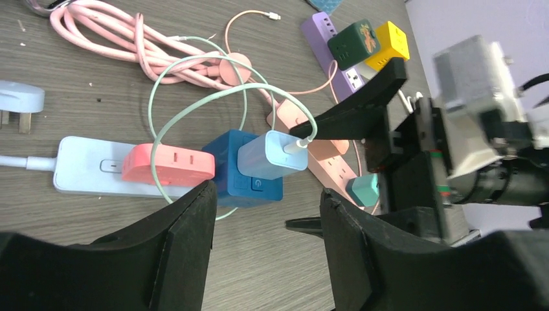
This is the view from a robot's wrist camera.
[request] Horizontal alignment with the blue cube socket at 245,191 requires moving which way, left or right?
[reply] left
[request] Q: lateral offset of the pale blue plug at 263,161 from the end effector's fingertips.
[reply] left: 0.5cm
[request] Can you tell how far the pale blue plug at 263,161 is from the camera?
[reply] 21.0cm
